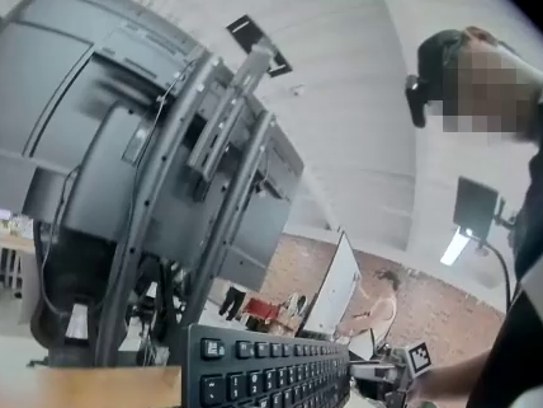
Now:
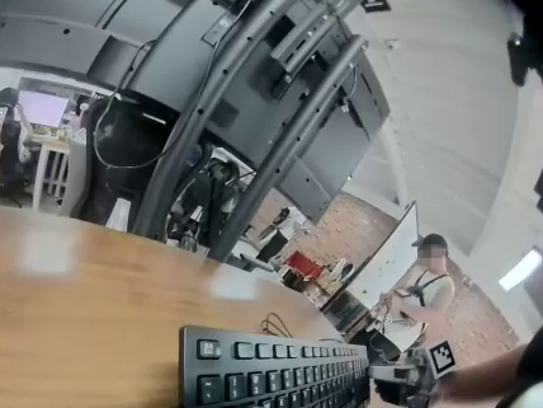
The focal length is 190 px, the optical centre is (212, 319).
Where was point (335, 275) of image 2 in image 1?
[292, 310]
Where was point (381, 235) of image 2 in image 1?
[323, 263]
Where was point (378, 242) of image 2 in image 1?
[322, 269]
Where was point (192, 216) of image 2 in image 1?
[147, 293]
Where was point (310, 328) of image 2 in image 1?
hidden
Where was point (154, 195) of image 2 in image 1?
[108, 327]
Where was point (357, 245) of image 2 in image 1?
[304, 278]
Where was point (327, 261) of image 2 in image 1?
[282, 299]
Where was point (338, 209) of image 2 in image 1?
[278, 250]
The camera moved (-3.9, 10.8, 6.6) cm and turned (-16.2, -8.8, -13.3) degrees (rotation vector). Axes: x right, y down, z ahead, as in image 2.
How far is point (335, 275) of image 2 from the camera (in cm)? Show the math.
Match in image 1: (292, 310)
Lens distortion: too large to triangulate
Depth ~ 306.0 cm
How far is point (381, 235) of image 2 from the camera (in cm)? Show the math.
Match in image 1: (323, 263)
Lens distortion: too large to triangulate
Depth ~ 267.2 cm
